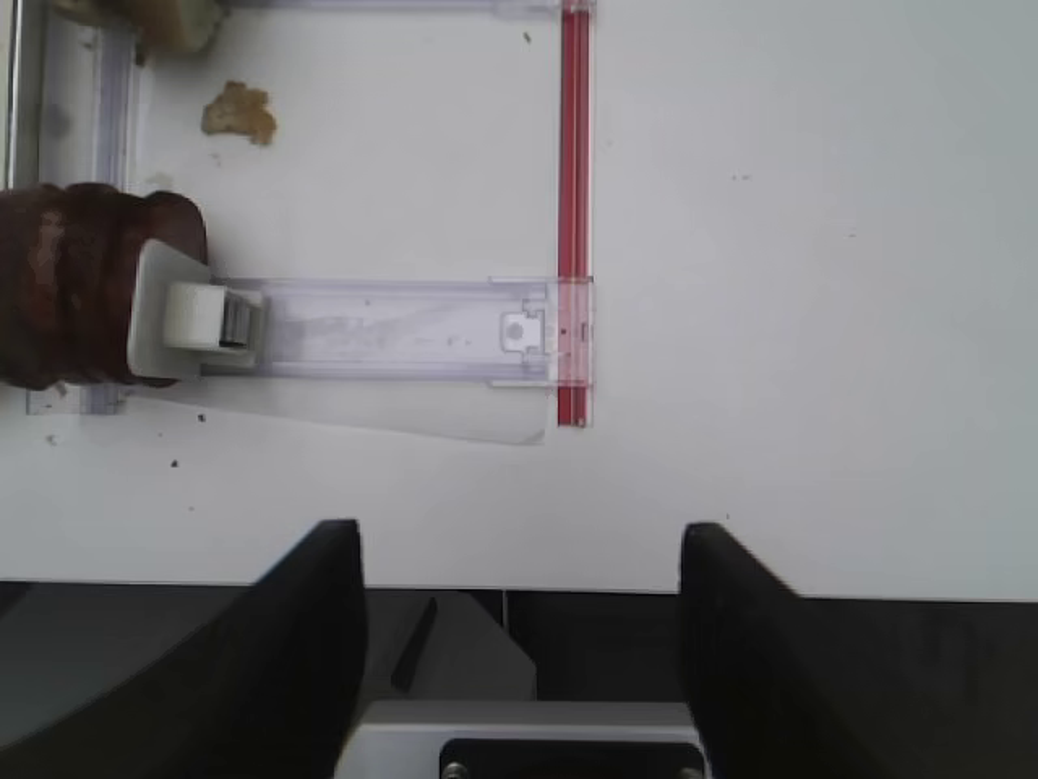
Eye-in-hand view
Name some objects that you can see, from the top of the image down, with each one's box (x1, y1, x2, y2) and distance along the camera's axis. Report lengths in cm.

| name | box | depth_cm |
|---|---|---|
| red strip | [558, 0, 590, 427] | 27.9 |
| brown crumb | [201, 81, 277, 146] | 28.3 |
| brown ribbed object | [0, 183, 208, 390] | 22.2 |

